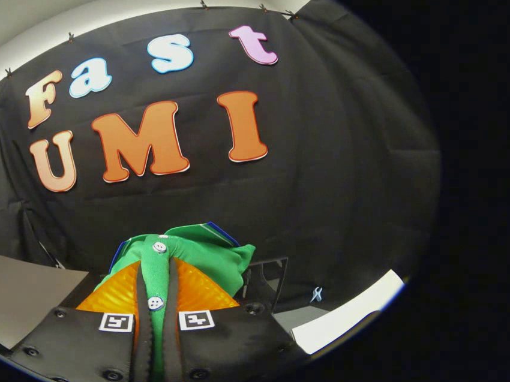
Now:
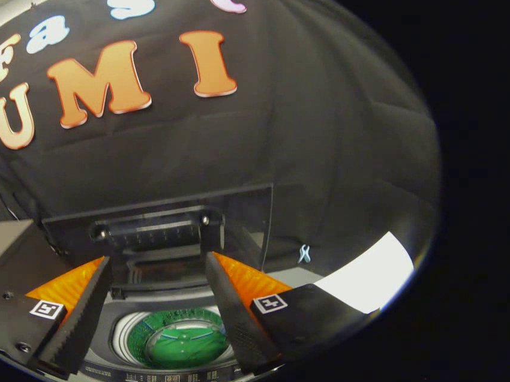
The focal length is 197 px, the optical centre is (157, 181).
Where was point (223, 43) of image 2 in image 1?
[257, 104]
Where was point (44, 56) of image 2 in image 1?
[87, 103]
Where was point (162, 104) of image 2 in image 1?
[199, 168]
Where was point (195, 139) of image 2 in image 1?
[227, 201]
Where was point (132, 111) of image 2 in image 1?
[171, 173]
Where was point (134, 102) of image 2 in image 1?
[174, 167]
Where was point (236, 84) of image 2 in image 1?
[267, 148]
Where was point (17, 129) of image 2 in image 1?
[59, 174]
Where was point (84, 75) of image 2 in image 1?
[128, 133]
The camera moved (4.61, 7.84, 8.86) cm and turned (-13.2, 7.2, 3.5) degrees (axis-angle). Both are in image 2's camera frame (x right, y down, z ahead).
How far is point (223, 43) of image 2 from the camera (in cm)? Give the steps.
Same point in image 1: (257, 104)
Lens distortion: too large to triangulate
Estimated depth ≈ 54.7 cm
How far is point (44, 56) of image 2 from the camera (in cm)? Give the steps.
Same point in image 1: (87, 103)
Lens distortion: too large to triangulate
Estimated depth ≈ 60.7 cm
